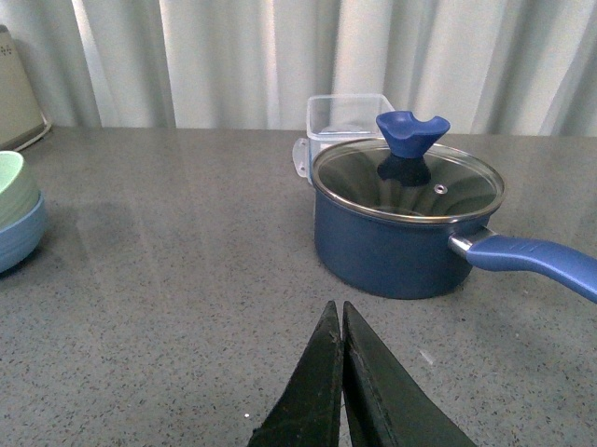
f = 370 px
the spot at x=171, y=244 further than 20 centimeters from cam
Yes
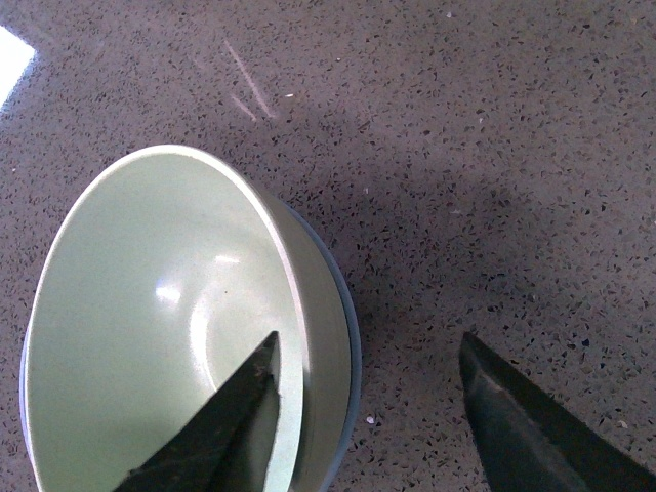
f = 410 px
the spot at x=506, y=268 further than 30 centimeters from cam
No
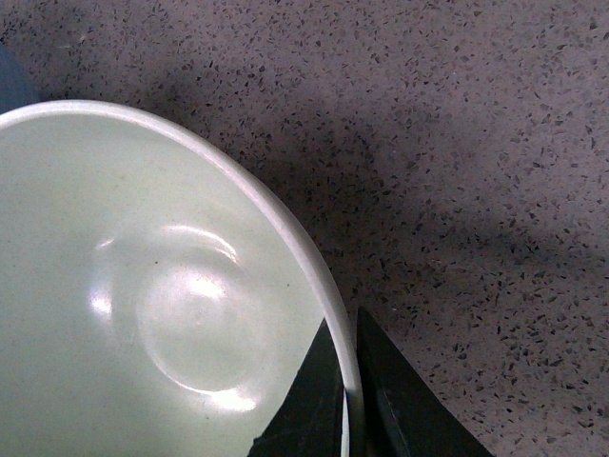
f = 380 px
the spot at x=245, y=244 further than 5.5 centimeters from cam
Yes
